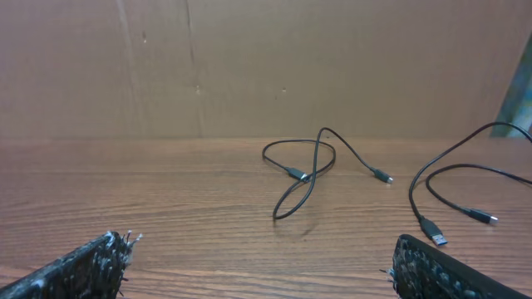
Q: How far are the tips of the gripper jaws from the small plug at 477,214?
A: 407 millimeters
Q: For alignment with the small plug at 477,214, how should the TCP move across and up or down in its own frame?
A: right 294 millimeters, then down 165 millimeters
